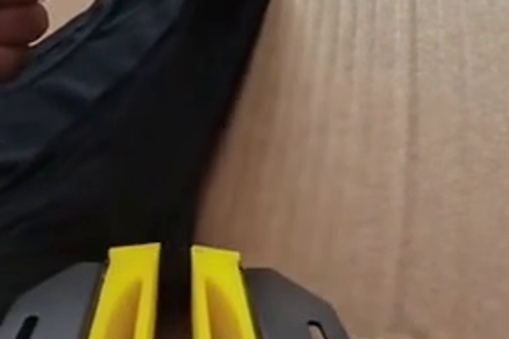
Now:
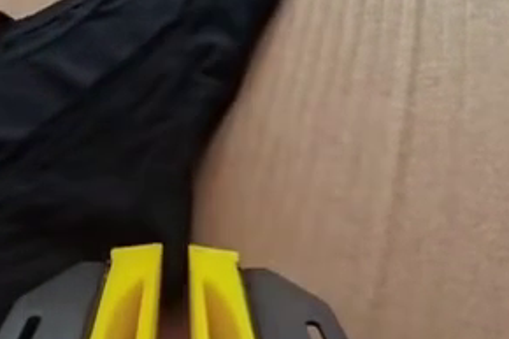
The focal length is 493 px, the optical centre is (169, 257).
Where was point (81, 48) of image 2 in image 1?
[85, 66]
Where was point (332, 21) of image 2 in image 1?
[328, 8]
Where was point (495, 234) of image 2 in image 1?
out of view
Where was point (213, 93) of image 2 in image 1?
[218, 87]
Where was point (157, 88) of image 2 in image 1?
[162, 90]
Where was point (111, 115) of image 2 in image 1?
[118, 122]
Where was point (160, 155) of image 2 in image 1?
[170, 151]
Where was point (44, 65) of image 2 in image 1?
[50, 88]
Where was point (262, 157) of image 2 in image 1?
[272, 140]
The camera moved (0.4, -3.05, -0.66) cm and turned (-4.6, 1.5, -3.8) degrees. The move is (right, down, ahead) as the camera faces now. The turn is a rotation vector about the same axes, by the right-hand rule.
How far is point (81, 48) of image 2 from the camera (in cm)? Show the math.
In image 1: (85, 66)
Lens distortion: too large to triangulate
Estimated depth ≈ 50.9 cm
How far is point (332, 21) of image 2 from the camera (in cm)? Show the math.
In image 1: (328, 8)
Lens distortion: too large to triangulate
Estimated depth ≈ 30.8 cm
